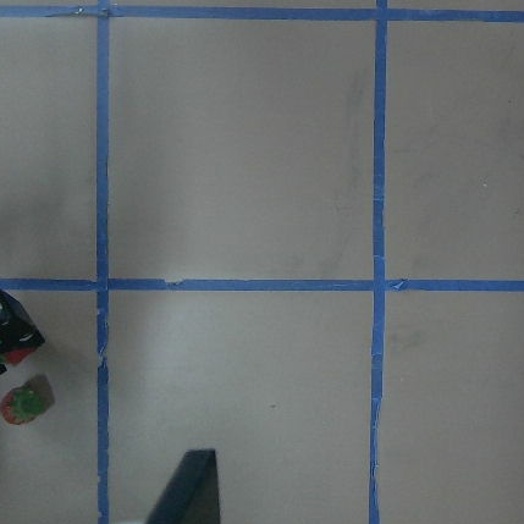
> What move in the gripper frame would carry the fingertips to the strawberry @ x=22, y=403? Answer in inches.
11.2 inches to the left, 3.9 inches down and 11.9 inches forward
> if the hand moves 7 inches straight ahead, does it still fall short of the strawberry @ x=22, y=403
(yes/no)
yes
